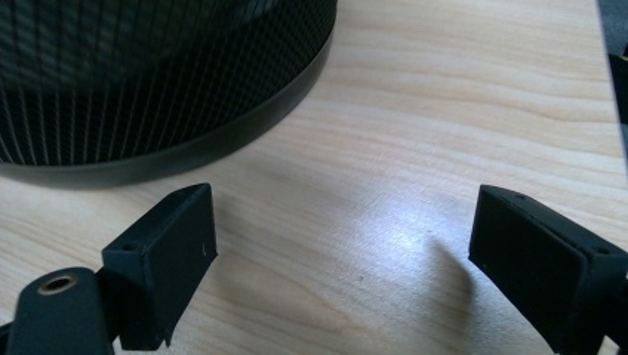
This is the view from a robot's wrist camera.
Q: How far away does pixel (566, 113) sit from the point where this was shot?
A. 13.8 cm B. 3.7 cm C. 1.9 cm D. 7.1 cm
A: A
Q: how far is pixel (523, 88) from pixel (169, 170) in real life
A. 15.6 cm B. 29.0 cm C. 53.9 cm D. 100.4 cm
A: A
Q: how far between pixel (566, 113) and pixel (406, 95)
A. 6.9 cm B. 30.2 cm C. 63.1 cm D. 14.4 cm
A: A
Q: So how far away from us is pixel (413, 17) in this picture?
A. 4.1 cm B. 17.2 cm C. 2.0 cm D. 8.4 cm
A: B
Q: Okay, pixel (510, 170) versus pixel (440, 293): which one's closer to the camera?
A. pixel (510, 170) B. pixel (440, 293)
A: B
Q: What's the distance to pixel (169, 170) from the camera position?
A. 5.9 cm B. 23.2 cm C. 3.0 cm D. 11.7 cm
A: D
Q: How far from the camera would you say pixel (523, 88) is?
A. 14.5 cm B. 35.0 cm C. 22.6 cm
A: A
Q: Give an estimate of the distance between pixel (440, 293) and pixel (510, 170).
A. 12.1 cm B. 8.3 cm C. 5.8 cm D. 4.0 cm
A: C
